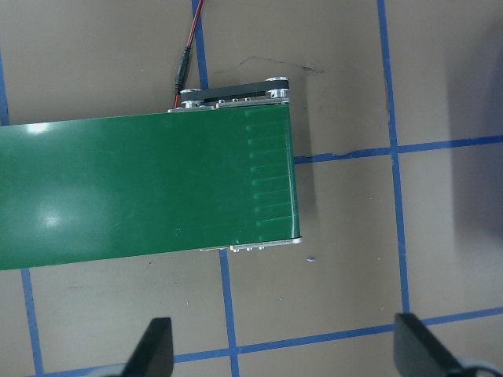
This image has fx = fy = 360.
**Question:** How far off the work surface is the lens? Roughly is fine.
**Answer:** The camera is 46 cm above the work surface.

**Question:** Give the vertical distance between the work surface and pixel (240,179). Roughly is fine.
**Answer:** Measured up from the work surface, pixel (240,179) is at 7 cm.

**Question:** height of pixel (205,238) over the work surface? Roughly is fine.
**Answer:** Relative to the work surface, the height of pixel (205,238) is 7 cm.

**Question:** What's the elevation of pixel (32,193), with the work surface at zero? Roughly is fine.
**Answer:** Relative to the work surface, the height of pixel (32,193) is 7 cm.

